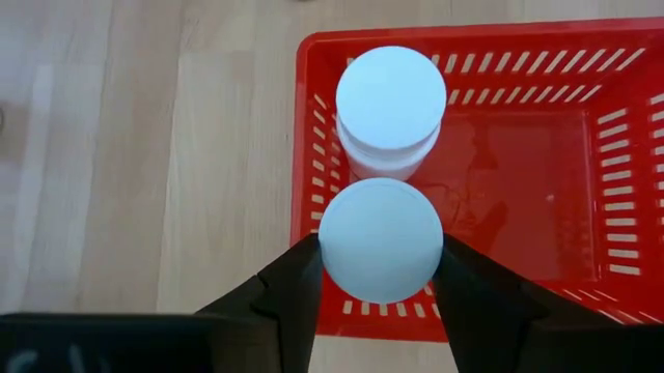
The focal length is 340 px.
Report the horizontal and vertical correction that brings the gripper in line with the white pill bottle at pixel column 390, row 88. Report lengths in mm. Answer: right by 7, up by 49
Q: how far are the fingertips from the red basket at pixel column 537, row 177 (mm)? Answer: 107
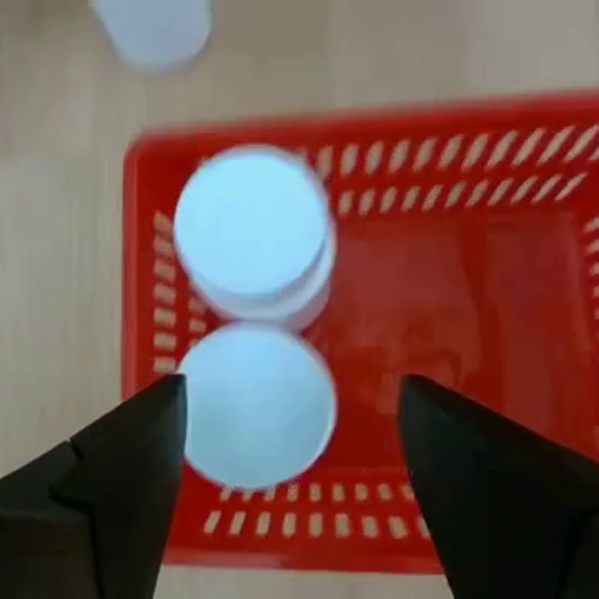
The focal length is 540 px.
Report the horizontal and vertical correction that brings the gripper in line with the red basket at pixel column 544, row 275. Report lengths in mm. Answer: right by 93, up by 5
